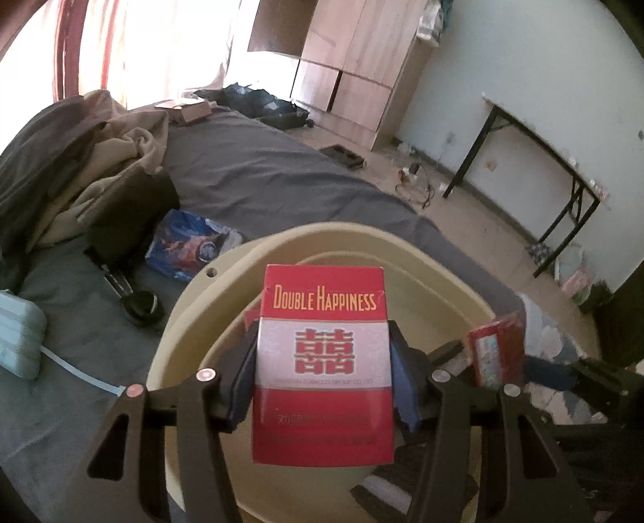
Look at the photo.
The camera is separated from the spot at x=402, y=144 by 1.8 metres.
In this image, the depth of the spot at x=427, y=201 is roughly 1.4 metres.
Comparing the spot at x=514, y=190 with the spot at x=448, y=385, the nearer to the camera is the spot at x=448, y=385.
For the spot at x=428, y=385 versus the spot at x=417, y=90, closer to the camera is the spot at x=428, y=385.
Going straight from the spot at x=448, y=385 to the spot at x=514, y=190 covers 2.2 metres.
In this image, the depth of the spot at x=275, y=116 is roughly 1.4 metres.
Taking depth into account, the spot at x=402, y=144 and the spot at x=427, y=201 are 0.7 metres apart.
